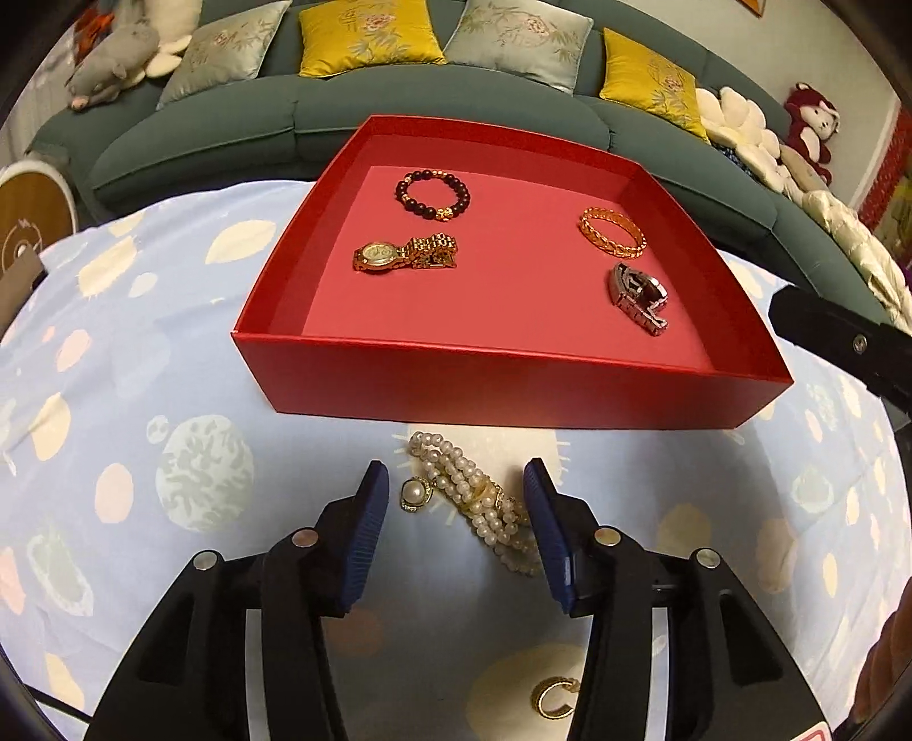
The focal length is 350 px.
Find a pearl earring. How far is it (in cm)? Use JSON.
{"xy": [414, 495], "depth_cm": 12.0}
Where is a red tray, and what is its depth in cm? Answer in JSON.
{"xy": [513, 388], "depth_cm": 11.4}
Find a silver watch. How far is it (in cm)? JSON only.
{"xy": [639, 297], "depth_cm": 18.9}
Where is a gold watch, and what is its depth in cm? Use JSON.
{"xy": [399, 255], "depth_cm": 18.0}
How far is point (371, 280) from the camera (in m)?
0.176
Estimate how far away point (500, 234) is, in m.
0.217
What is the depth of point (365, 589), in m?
0.101
